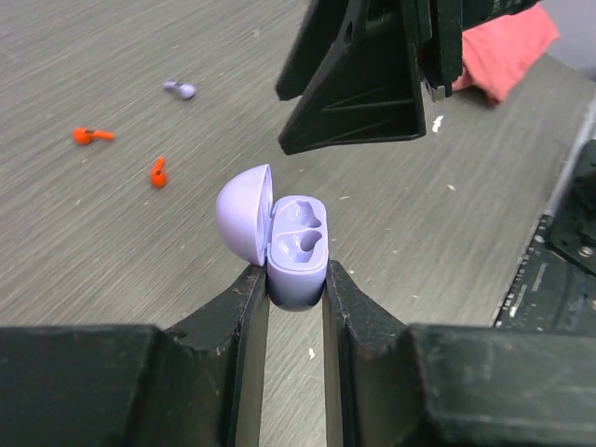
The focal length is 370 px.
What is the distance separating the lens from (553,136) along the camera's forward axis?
466 mm

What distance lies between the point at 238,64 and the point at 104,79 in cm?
14.2

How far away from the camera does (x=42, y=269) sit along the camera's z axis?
274 mm

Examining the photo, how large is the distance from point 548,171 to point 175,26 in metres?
0.48

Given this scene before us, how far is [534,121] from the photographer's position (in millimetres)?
472

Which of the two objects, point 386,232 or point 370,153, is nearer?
point 386,232

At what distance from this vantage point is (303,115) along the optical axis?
19.4 cm

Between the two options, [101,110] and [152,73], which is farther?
[152,73]

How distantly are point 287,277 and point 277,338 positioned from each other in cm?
18.3

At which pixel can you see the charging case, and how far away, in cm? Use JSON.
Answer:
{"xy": [296, 252], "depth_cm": 12.5}

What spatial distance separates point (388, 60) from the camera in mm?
165

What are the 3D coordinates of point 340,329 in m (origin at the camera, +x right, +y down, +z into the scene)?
(0.009, 0.023, 0.080)

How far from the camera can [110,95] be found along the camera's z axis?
0.36 m

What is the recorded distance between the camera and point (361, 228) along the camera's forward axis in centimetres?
34.5

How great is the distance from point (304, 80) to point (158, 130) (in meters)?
0.18

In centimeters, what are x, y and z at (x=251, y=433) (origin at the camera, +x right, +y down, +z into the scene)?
(-1.2, 5.5, 9.5)

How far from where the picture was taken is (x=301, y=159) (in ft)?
1.21

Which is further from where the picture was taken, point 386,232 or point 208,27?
point 208,27
